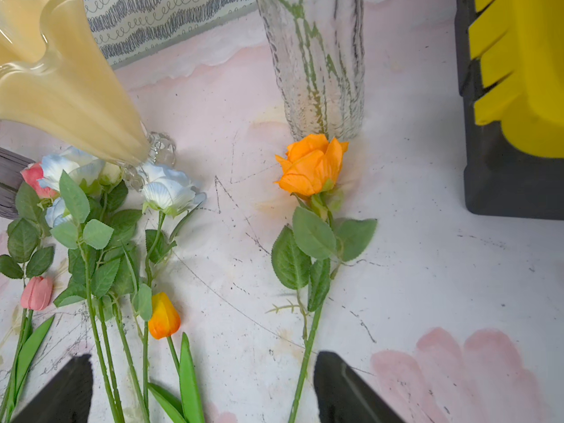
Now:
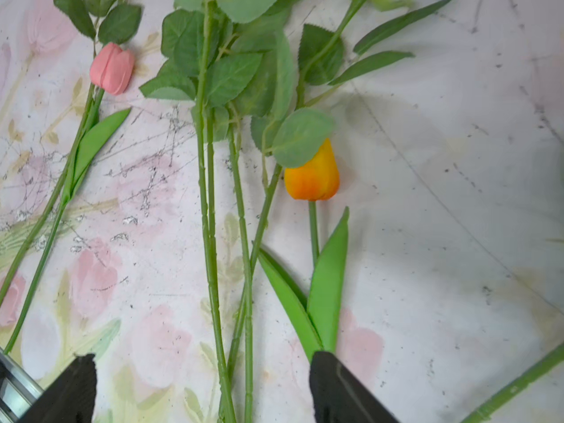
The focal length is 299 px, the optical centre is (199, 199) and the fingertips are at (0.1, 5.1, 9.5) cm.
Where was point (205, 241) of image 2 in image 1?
[110, 395]
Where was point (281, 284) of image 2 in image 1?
[166, 405]
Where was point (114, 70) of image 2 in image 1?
[37, 294]
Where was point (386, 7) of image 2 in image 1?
[175, 214]
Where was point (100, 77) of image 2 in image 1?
[28, 302]
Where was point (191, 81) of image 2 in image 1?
[84, 286]
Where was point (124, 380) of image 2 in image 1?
out of view
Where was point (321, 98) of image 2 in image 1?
[162, 268]
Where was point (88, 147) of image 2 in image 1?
[25, 356]
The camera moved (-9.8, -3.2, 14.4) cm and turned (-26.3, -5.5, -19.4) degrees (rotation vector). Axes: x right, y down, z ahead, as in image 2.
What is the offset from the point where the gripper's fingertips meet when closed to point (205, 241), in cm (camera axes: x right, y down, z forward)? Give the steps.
Same point in image 1: (110, 395)
Lens distortion: small
Corrected for the turn = (110, 395) rotated by (26.3, 5.5, 19.4) degrees = (121, 207)
Parallax in x = 121 - 205 = -84 px
Pixels from centre = 121 - 199 = -78 px
Depth = (focal length * move right - pixels from centre * move ahead) / parallax = (299 * (-9.8) - (-78) * 14.4) / (-84) = (-2930.2 - (-1123.2)) / (-84) = -1807 / (-84) = 21.5 cm
Right of the camera: about 0.4 cm
Down from the camera: about 2.8 cm
From the fingertips = (right, down, depth) - fingertips = (0.4, 2.8, 21.5) - (0.1, 5.1, 9.5) = (0.3, -2.3, 12.0) cm
Between the fingers? no
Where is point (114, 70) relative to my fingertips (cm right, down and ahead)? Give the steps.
Same point in image 1: (37, 294)
Lens distortion: small
Corrected for the turn = (37, 294) rotated by (26.3, 5.5, 19.4) degrees = (74, 103)
Parallax in x = 74 - 114 = -40 px
Pixels from centre = 74 - 199 = -125 px
Depth = (focal length * move right - pixels from centre * move ahead) / parallax = (299 * (-9.8) - (-125) * 14.4) / (-40) = (-2930.2 - (-1800)) / (-40) = -1130.2 / (-40) = 28.3 cm
Right of the camera: about -8.0 cm
Down from the camera: about -11.3 cm
From the fingertips = (right, down, depth) - fingertips = (-8.0, -11.3, 28.3) - (0.1, 5.1, 9.5) = (-8.1, -16.4, 18.8) cm
Between the fingers? no
